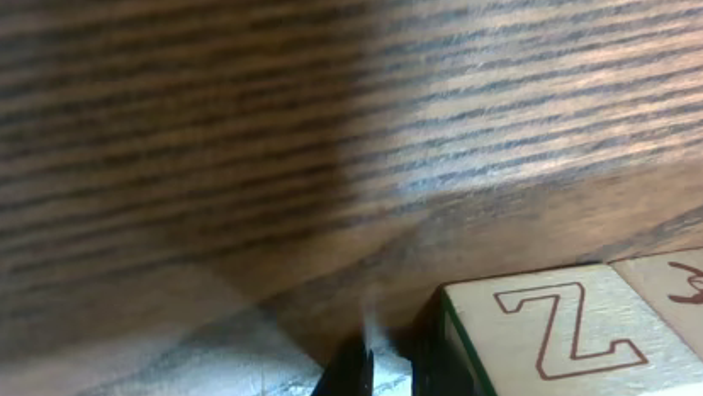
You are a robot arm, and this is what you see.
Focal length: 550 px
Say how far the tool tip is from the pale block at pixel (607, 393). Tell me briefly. The separation between the fingertips and the pale block at pixel (607, 393) measures 38 mm.
